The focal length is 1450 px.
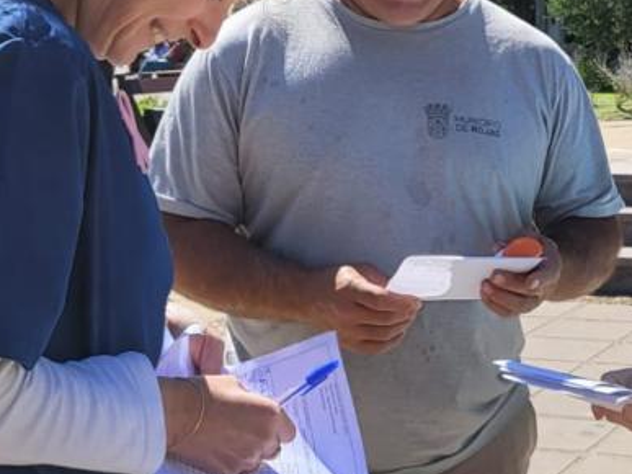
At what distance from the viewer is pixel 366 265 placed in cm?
264

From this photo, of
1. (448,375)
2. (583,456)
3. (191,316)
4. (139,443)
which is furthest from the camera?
(583,456)

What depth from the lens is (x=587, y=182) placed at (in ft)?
9.64

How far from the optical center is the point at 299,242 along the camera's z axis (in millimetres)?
2754

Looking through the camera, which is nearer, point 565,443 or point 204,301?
point 204,301

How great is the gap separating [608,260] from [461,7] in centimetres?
60

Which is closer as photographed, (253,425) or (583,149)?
(253,425)

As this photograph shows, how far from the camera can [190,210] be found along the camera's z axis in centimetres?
281

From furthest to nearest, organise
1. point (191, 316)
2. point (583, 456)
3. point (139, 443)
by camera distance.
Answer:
point (583, 456), point (191, 316), point (139, 443)

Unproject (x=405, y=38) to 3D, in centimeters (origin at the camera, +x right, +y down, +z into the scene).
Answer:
(17, -38, 278)

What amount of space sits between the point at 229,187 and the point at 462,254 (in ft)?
1.54

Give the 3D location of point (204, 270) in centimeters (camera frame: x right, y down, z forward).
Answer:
(-21, 6, 272)

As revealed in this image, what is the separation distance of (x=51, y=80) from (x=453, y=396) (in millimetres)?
1410

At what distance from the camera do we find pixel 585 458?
5.49 meters

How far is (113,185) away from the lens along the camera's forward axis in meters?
1.58

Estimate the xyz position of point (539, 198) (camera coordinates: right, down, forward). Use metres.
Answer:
(0.46, -0.08, 2.97)

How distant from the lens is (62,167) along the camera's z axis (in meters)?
1.48

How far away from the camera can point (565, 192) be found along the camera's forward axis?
2.94 meters

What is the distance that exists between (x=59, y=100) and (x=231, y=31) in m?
1.39

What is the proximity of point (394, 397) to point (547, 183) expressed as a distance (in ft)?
1.88

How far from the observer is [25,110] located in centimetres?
146

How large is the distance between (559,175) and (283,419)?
1366mm
